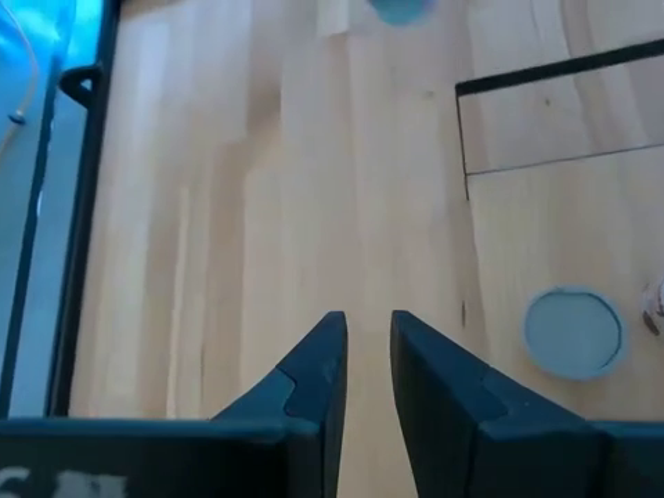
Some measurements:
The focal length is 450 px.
Quick one: how much further out is point [159, 100] than the grey-topped can near [574, 332]? Reply in plain English.

Something like 13.1 inches.

Which one's nearer, point [498, 306] or point [179, 273]? Reply in plain English.

Pretty sure it's point [498, 306].

closer one? point [494, 280] / point [437, 465]
Reply in plain English.

Point [437, 465], I think.

Tell me if point [594, 64] is farther away than point [69, 386]. Return a boolean.

False

